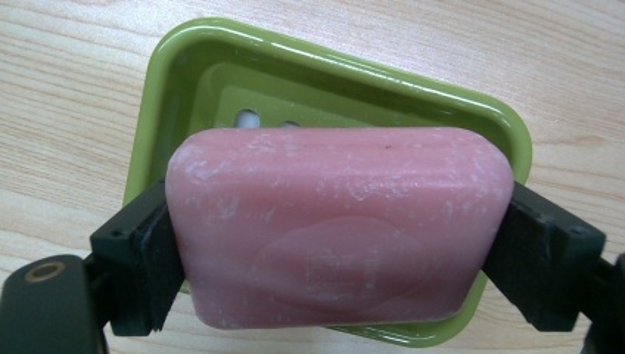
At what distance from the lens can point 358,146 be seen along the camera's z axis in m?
0.068

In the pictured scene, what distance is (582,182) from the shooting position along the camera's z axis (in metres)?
0.142

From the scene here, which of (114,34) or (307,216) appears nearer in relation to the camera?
(307,216)

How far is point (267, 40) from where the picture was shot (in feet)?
0.303

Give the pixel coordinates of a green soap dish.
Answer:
[221, 67]

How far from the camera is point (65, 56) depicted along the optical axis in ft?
0.427

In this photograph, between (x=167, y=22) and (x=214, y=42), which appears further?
(x=167, y=22)

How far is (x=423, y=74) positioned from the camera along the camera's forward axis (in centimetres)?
13.4

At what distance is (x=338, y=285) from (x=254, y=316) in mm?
23

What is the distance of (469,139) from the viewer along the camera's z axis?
0.072m

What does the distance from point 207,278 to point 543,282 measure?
73 mm

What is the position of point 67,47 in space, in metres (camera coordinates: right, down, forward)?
(-0.100, -0.052, 0.130)

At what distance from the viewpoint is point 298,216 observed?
0.213 ft

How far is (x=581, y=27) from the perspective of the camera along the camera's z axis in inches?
5.21

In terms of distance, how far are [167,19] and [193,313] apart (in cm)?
12.7

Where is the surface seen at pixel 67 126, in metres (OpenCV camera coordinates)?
(-0.104, -0.021, 0.135)

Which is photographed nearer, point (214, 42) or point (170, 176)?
point (170, 176)

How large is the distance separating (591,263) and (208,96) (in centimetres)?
12.0
